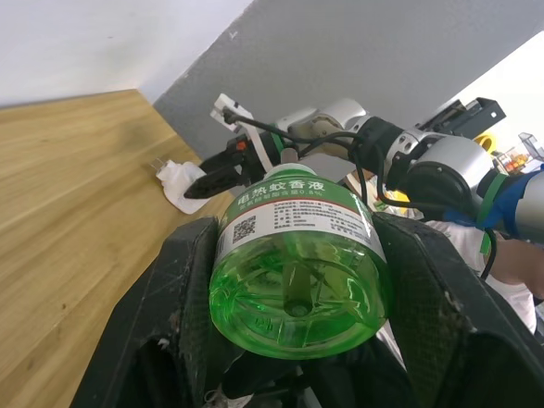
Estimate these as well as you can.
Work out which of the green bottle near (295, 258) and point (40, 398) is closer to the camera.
The nearer one is the green bottle near (295, 258).
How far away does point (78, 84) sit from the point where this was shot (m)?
About 0.420 m from the camera.
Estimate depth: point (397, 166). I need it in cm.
Estimated at 35.3 cm.
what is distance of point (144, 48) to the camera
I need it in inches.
Around 18.6 in.
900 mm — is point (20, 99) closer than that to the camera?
Yep.
